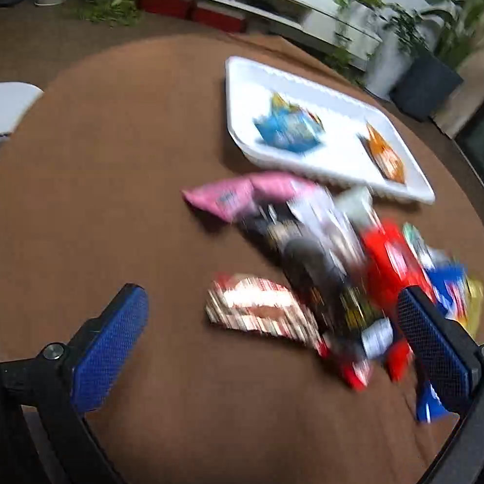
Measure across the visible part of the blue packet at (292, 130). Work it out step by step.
Actual span ≈ 7.1 cm
Edges: (267, 114), (317, 146)
Span in pixels = √((317 - 267)² + (146 - 114)²) = 59 px
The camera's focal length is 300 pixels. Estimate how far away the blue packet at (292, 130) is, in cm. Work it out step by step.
Distance from the camera = focal length · actual span / span in pixels = 300 · 7.1 / 59 = 36.1 cm
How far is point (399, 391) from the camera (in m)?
0.227
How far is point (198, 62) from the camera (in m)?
0.453
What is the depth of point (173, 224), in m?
0.254
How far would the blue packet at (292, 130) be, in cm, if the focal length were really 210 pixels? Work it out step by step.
Distance from the camera = focal length · actual span / span in pixels = 210 · 7.1 / 59 = 25.3 cm
